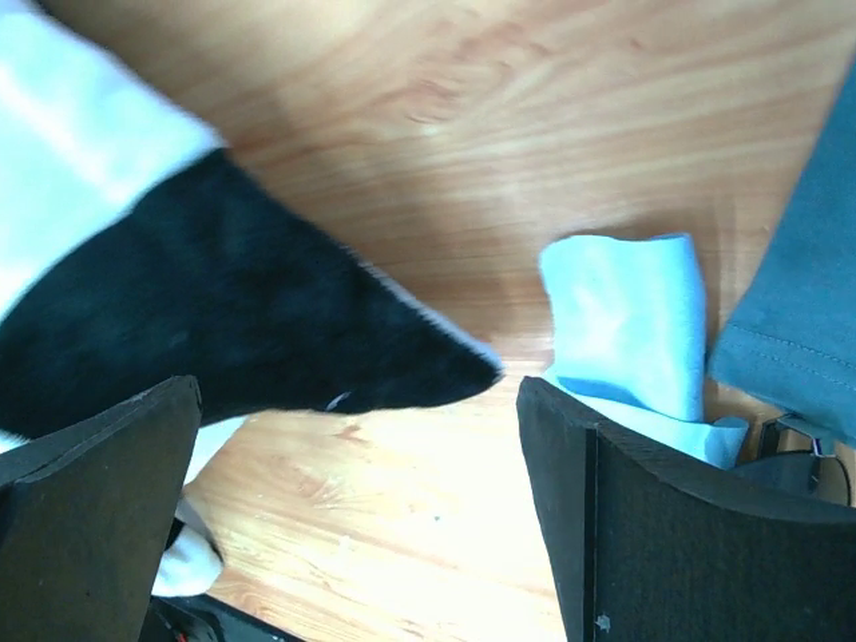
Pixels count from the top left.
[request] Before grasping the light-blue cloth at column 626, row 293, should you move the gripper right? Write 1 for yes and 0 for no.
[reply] 1
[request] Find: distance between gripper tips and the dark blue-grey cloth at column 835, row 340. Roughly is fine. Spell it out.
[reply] Fourteen centimetres
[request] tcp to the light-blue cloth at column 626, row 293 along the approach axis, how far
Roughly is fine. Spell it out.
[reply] Five centimetres
